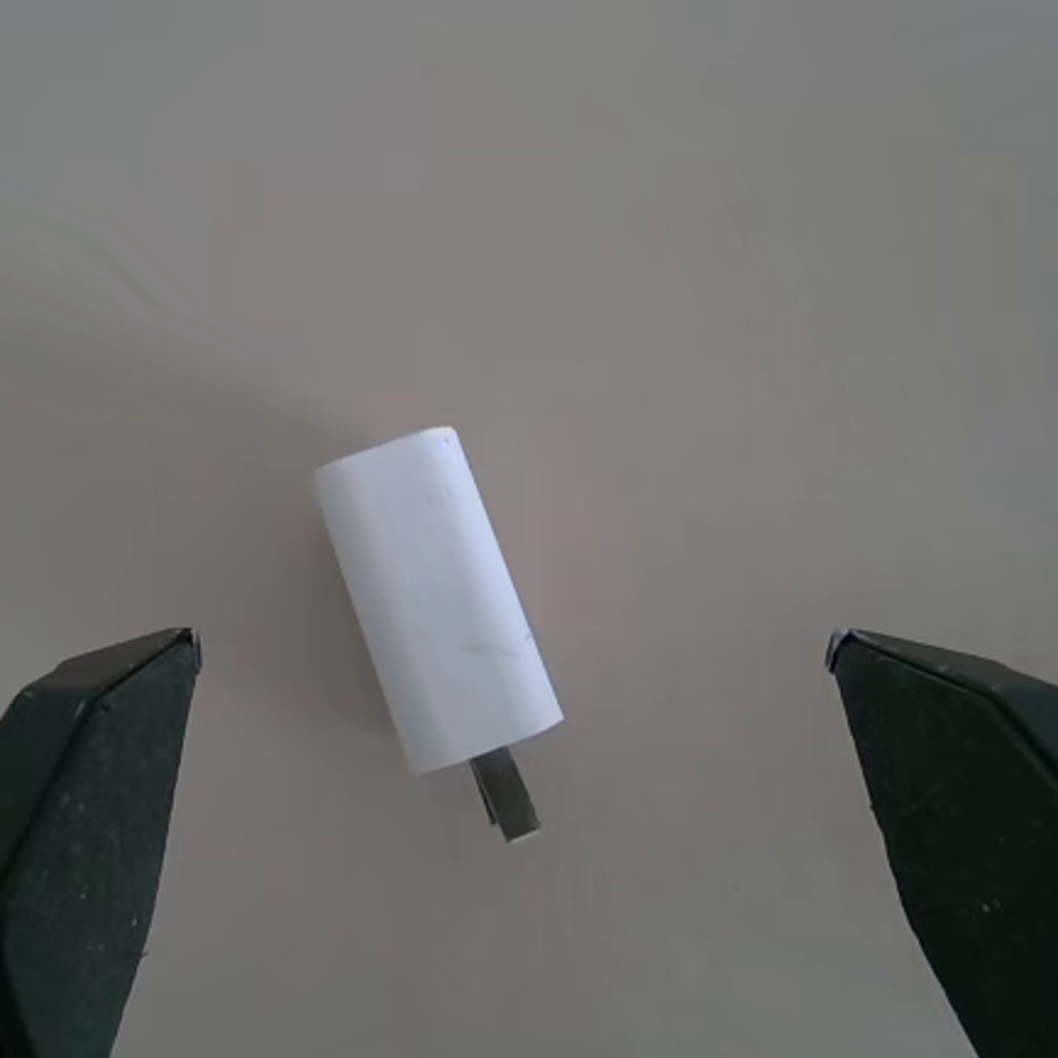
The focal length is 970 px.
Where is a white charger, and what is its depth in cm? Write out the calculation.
Pixel: (436, 599)
Edge pixels: (374, 668), (524, 616)
Size in pixels = sqrt((524 - 374)^2 + (668 - 616)^2) = 159 px
Physical size: about 2.4 cm
Distance = focal length * physical size / size in pixels = 970 * 2.4 / 159 = 14.6 cm
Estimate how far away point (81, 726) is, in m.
0.072
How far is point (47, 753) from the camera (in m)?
0.069
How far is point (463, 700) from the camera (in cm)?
14.0
